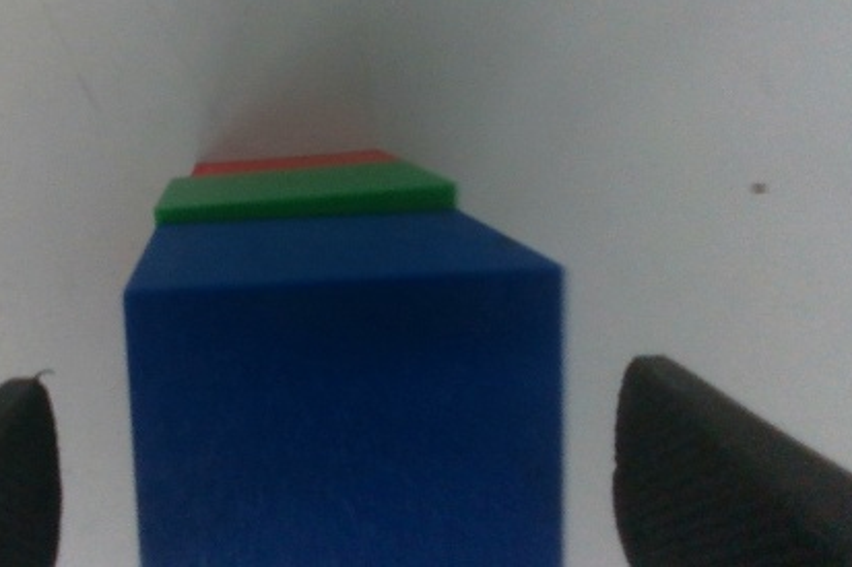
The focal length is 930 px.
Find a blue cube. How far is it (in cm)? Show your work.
Position in the image: (343, 339)
Endpoints: (130, 389), (562, 389)
Size in pixels = 562 - 130 = 432 px
True size ≈ 7.0 cm
Depth = focal length * true size / size in pixels = 930 * 7.0 / 432 = 15.1 cm
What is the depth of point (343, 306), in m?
0.139
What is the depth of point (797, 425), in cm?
26.4
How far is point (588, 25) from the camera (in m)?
0.245
